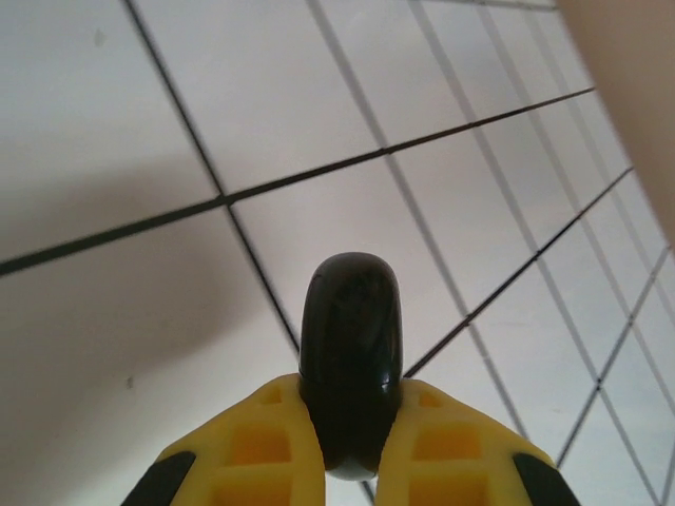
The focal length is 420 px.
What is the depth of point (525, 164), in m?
0.32
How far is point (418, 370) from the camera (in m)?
0.19
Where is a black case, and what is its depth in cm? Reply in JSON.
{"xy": [350, 348], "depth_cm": 7.9}
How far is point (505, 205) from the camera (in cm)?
28.0
